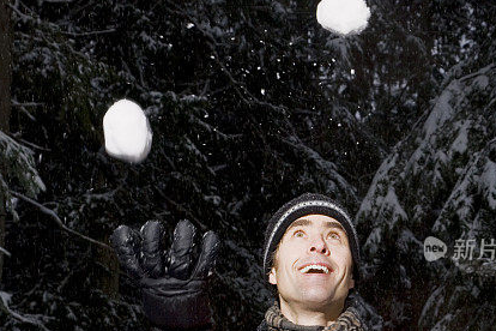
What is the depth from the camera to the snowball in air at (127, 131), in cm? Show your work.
Edges: (127, 99), (127, 162)
Real size parallel to the image plane ~ 25.1 cm
Apparent size = 162 - 99 = 63 px
Focal length ~ 760 px
Depth = focal length * real size / apparent size = 760 * 25.1 / 63 = 302.8 cm
